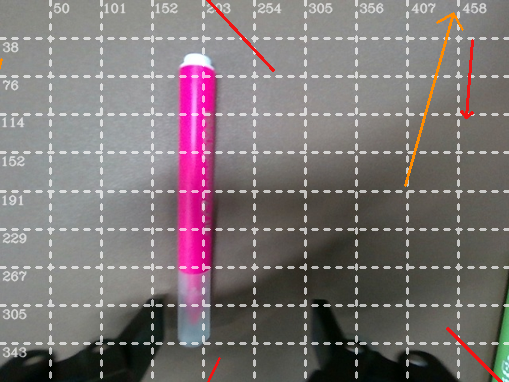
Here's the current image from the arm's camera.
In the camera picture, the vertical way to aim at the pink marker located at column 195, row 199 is up.
